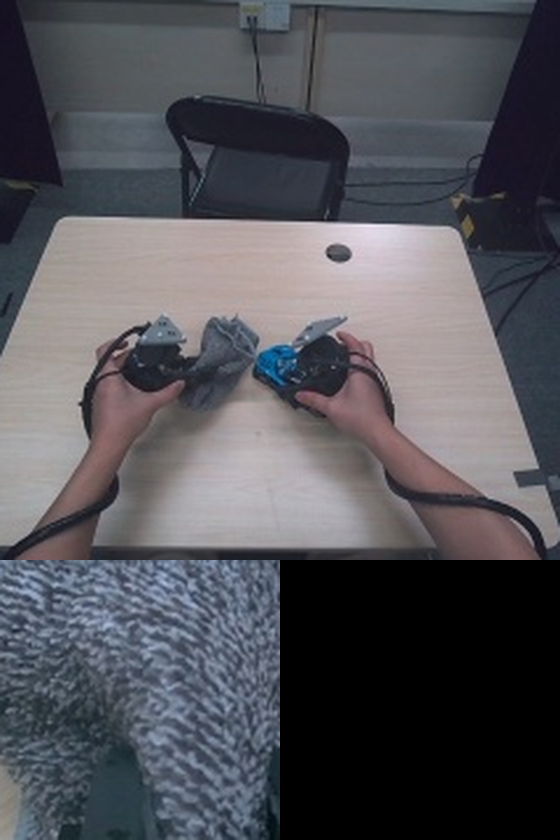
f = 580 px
The camera sees the grey sock at (178, 664) at a depth of 9.5 cm.
Pixel (220, 587) is at a depth of 10.2 cm.
In this image, the depth of pixel (162, 835) is roughly 8.3 cm.
The image puts pixel (152, 722) at a depth of 9.1 cm.
From where the picture was taken, pixel (246, 820) is about 8.4 cm away.
The camera is separated from pixel (159, 680) by 9.4 cm.
Pixel (220, 587) and the grey sock at (178, 664) are 1.7 cm apart.
